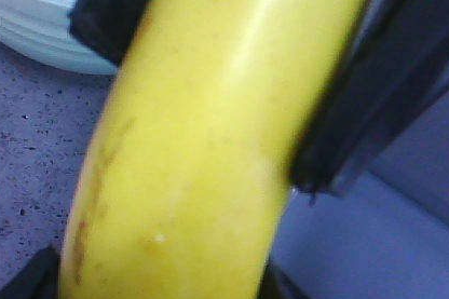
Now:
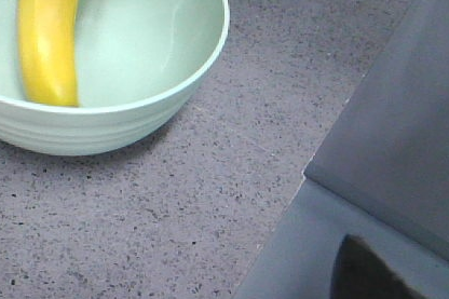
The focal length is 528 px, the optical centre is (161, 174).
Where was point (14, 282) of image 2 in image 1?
[23, 212]
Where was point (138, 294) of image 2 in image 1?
hidden
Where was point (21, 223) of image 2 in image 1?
[32, 148]
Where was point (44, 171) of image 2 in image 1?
[59, 92]
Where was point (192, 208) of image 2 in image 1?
hidden
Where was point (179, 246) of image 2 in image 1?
hidden
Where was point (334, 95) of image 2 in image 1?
hidden
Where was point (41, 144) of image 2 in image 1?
[61, 55]
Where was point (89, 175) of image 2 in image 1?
hidden
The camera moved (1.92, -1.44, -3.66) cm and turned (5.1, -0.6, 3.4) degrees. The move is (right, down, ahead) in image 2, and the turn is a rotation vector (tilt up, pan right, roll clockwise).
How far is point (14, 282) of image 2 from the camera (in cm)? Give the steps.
Same point in image 1: (23, 212)
Lens distortion: small
With the camera's turn undone = (23, 212) rotated by (-5.1, 0.6, -3.4) degrees = (31, 268)
Shift in x = 31 − 14 = 17 px
Pixels from centre = 31 − 161 = -130 px
Depth = (focal length × move right − pixels from centre × move ahead) ÷ shift = (528 × 1.92 − (-130) × (-3.66)) ÷ 17 = (1013.76 − 475.8) ÷ 17 = 537.96 ÷ 17 = 31.6 cm
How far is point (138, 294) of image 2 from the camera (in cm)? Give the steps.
Same point in image 1: hidden, so can't triangulate
Depth by eye ≈ 31.7 cm
